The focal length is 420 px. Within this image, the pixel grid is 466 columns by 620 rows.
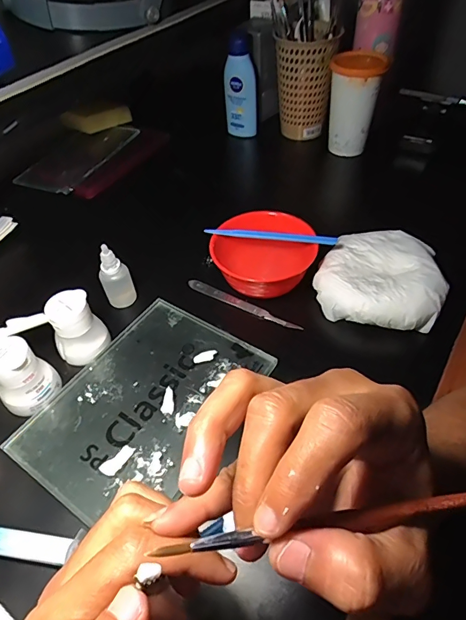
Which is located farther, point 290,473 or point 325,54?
point 325,54

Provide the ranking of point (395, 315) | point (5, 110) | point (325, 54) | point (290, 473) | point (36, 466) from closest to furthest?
1. point (290, 473)
2. point (36, 466)
3. point (395, 315)
4. point (325, 54)
5. point (5, 110)

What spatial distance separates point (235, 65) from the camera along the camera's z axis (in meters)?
0.62

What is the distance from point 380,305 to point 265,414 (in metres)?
0.27

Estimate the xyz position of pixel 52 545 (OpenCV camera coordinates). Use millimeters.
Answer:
(-127, 166, 293)

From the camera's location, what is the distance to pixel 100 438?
35.2cm

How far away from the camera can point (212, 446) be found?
6.12 inches

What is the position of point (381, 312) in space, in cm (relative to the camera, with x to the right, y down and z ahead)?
(13.9, 0.2, 39.1)

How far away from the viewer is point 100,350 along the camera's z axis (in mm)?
413

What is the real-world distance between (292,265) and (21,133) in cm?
53.9

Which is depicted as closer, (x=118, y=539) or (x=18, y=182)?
(x=118, y=539)

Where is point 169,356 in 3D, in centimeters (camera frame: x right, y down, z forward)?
(-6.2, 4.5, 40.5)

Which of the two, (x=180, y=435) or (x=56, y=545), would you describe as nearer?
(x=56, y=545)

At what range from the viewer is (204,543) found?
145 mm

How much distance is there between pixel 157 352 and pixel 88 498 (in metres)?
0.14

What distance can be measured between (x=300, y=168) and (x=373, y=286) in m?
0.38

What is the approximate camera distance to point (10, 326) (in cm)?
38.1

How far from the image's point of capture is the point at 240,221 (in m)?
0.47

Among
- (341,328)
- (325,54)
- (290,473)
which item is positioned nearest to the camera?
(290,473)

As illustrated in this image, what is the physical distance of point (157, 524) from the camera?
0.17 metres

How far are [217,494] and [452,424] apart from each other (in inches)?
6.51

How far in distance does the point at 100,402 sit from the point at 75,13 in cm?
48.8

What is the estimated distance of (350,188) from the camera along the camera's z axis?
71.8 centimetres
